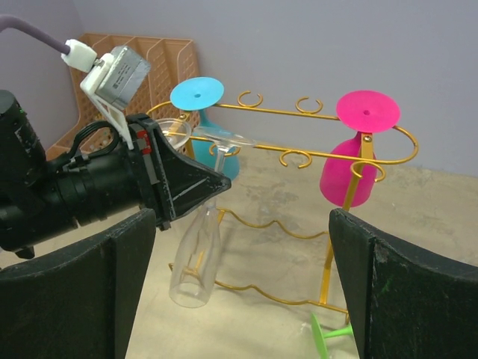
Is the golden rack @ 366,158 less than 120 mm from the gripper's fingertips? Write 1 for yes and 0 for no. 0
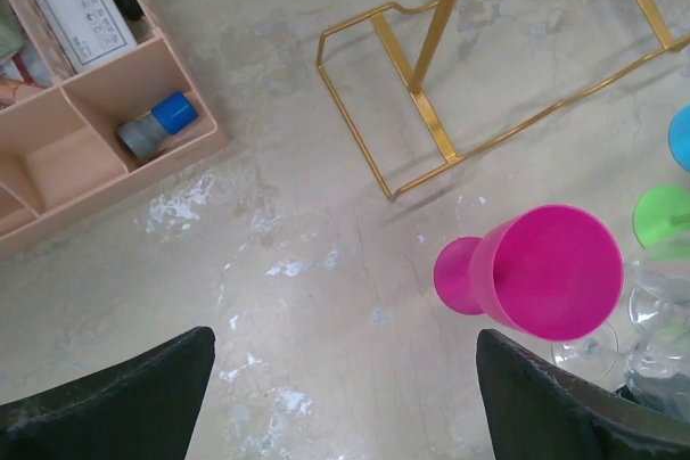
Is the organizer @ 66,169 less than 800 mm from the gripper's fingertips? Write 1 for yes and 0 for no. 1
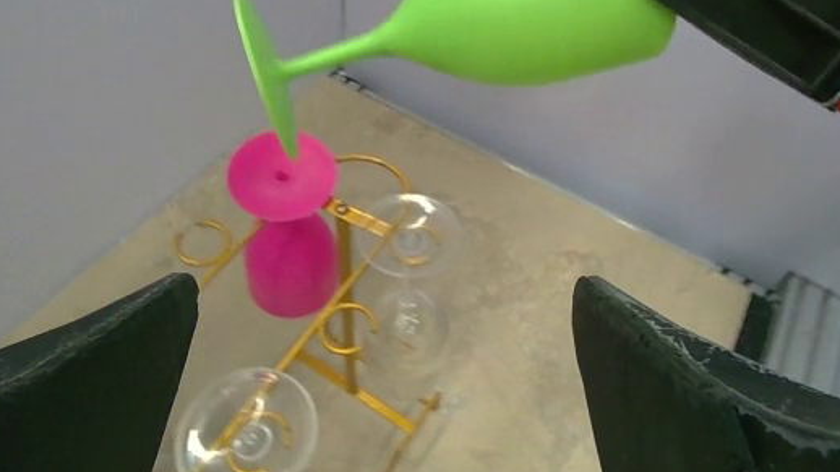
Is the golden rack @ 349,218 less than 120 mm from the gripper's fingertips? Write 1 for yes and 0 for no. 0
